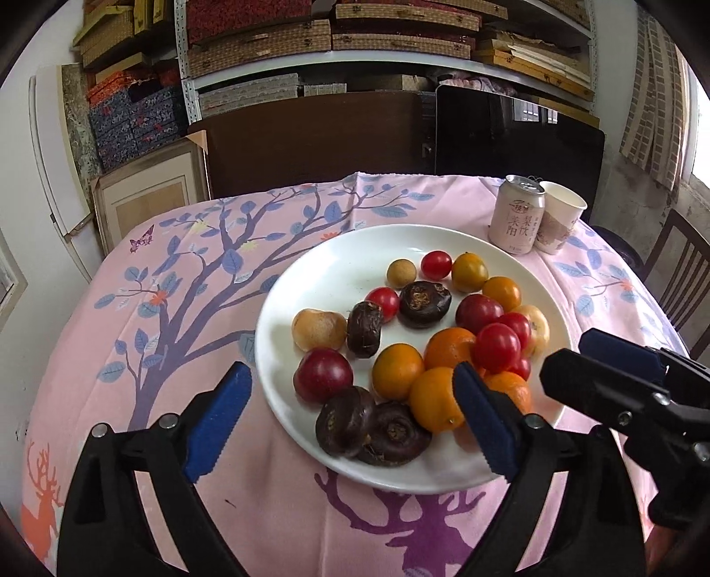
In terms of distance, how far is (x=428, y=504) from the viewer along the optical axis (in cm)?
12.8

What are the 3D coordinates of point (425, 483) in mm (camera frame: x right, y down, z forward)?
(39, 101, 115)

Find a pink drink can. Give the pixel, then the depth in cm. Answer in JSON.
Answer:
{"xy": [515, 215], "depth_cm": 27.2}

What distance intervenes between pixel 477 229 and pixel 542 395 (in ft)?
0.833

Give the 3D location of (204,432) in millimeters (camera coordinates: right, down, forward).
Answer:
(-47, 45, 70)

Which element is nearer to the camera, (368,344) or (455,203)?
(368,344)

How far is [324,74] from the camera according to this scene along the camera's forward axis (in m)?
0.830

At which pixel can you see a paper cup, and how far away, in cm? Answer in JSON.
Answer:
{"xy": [560, 218], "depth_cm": 26.0}

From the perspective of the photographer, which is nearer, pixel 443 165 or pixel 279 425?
pixel 279 425

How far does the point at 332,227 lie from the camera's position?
0.353 meters

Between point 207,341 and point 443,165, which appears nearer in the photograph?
point 207,341

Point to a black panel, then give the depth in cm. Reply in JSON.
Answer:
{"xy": [518, 133], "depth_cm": 78.5}

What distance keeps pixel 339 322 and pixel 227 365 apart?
105 millimetres

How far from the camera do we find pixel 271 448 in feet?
0.525

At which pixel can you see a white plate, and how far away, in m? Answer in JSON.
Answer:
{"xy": [310, 275], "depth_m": 0.252}

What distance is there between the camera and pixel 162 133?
2.669 feet

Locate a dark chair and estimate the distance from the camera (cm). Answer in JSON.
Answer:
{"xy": [310, 147], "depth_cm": 89.8}

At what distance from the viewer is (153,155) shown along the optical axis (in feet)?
2.527

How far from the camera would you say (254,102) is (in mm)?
805

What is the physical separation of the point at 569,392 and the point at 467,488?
0.267 ft

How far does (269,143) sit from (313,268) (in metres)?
0.853

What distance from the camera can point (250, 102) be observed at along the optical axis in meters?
0.800
